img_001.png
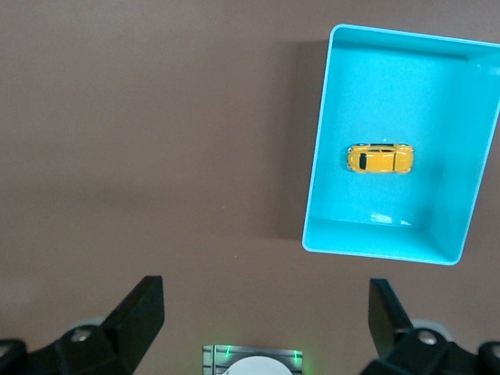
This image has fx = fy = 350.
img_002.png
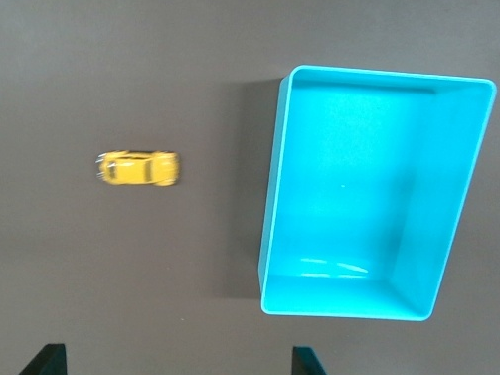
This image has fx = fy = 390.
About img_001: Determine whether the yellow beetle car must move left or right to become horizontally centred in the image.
Left
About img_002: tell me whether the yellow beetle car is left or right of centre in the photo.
Left
